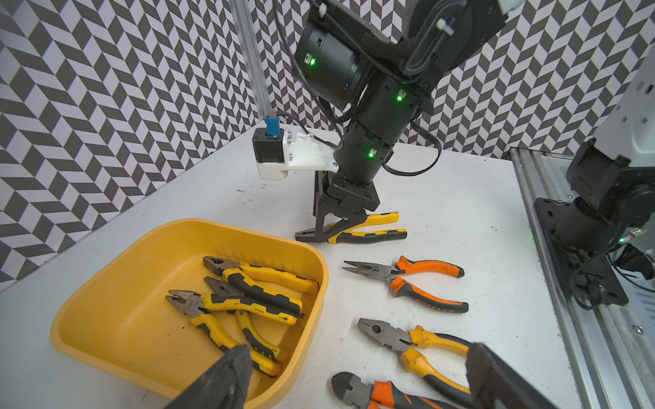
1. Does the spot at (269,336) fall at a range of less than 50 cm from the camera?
Yes
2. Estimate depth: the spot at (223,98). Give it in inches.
23.1 in
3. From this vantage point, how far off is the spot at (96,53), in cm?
36.1 cm
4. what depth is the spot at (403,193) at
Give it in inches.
18.2 in
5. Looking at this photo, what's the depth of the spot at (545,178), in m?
0.472 m
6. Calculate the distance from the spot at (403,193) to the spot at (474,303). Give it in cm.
22.3 cm
